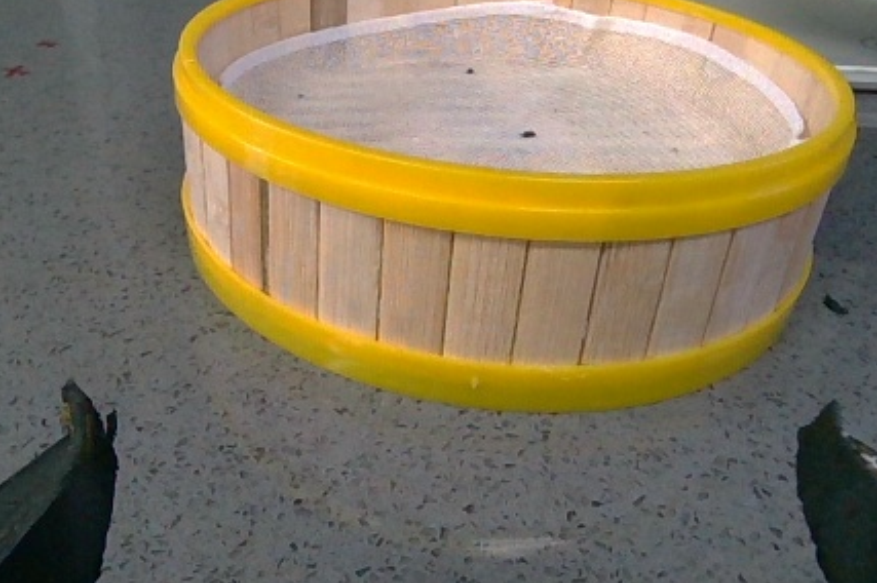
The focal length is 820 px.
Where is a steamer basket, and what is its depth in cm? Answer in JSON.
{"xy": [432, 278], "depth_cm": 20.0}
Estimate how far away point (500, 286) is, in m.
0.20
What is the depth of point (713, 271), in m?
0.20
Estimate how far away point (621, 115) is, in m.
0.33
